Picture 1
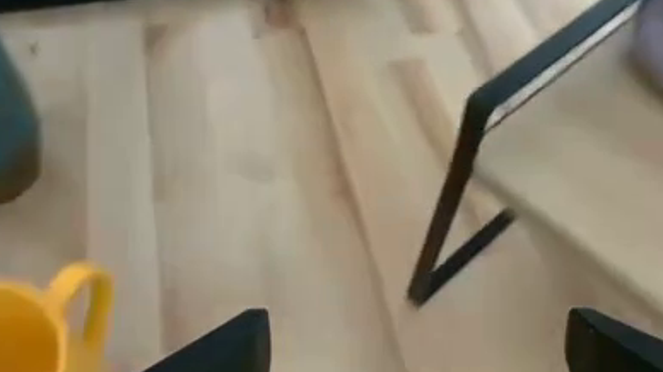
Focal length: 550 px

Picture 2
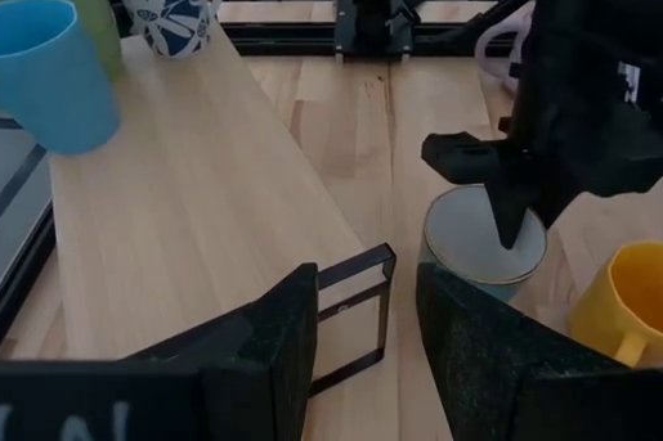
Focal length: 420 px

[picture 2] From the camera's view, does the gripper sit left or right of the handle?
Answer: left
